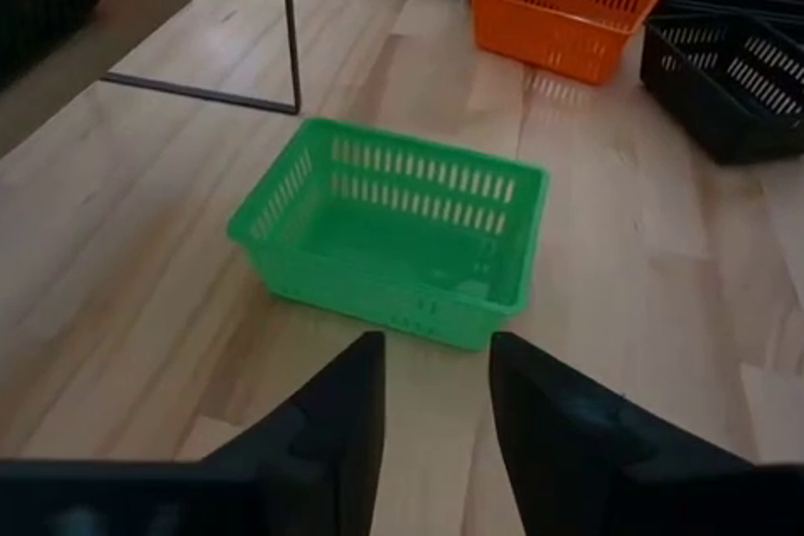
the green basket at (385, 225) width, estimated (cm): 15.5
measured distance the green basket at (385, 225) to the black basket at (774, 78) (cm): 38.2
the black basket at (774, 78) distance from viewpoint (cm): 47.6
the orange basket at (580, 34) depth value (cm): 47.5
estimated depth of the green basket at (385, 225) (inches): 14.7
